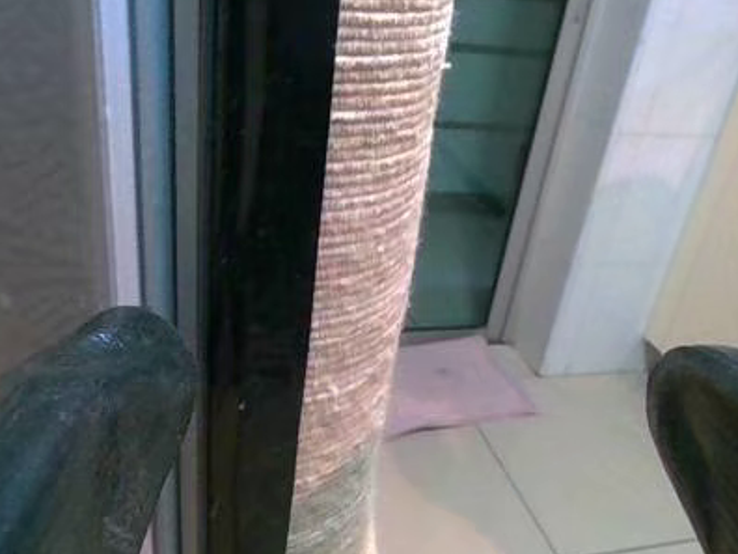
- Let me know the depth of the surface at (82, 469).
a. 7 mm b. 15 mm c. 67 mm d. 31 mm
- c.
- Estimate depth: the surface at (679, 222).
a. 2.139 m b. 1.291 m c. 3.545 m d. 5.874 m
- b.
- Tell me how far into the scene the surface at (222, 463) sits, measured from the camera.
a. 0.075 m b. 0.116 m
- b.
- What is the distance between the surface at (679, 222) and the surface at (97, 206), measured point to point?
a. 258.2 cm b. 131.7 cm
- b.
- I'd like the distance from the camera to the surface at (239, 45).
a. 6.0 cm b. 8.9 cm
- b.
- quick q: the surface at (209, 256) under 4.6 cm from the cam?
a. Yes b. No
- b.
